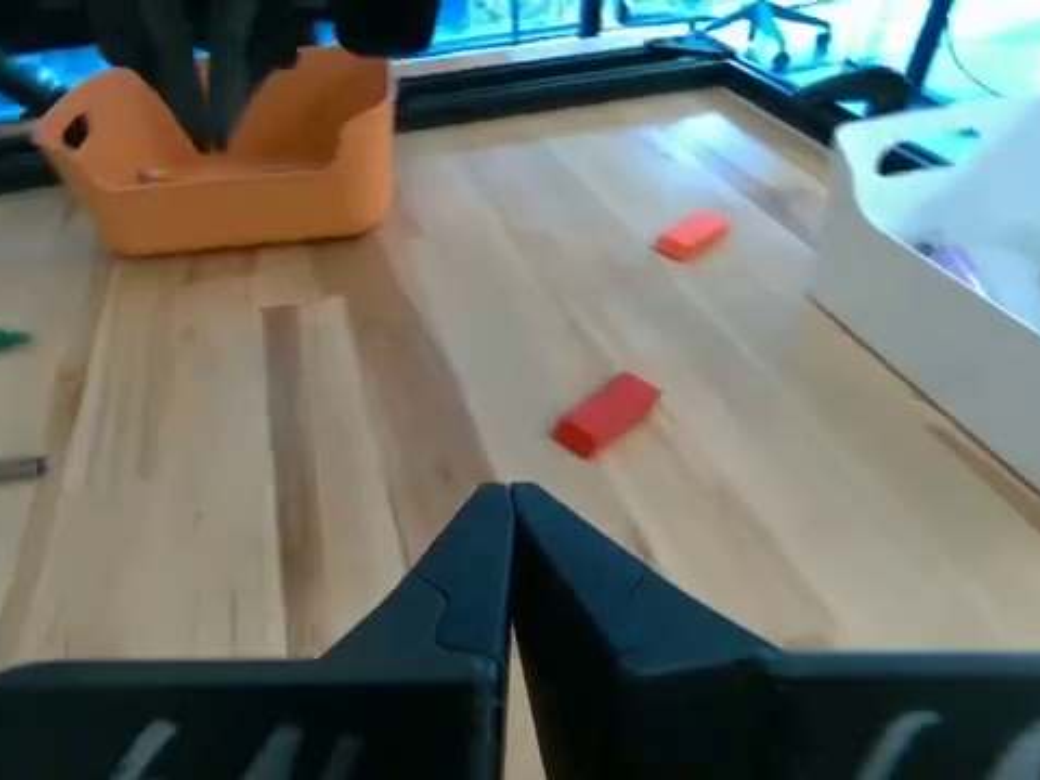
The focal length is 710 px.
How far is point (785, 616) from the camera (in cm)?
23.2
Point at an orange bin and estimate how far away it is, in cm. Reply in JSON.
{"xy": [297, 183], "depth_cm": 40.3}
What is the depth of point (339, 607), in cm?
24.3
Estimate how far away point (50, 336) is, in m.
0.376
